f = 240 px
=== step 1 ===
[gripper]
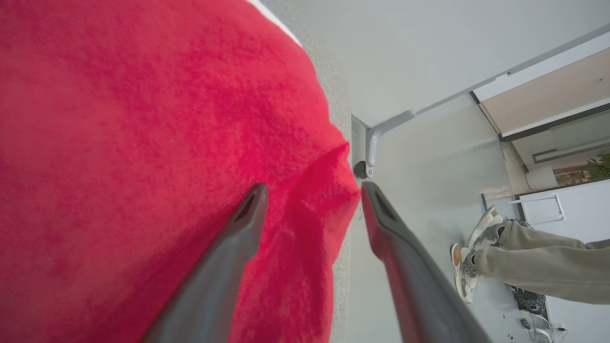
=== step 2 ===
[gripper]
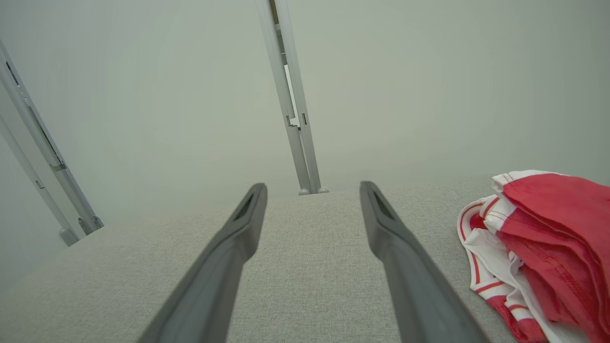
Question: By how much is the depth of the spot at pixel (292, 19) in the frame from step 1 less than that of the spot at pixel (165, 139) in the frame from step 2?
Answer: 59.4 cm

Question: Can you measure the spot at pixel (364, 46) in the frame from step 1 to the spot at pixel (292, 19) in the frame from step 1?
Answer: 39.8 cm

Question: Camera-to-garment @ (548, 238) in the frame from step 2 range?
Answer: 18.5 cm

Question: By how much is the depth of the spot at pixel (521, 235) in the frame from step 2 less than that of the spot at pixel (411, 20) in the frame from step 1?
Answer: 32.3 cm

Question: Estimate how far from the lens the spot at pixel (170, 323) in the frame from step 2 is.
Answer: 5.4 cm

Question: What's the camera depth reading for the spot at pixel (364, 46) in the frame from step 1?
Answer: 59.8 cm

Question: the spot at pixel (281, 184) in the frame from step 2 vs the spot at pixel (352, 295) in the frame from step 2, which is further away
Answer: The spot at pixel (281, 184) in the frame from step 2

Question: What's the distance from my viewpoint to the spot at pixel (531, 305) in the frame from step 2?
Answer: 19.4 cm

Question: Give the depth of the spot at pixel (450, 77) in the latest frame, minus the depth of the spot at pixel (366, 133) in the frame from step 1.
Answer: -26.0 cm

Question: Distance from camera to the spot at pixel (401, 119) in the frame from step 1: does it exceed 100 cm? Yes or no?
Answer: No

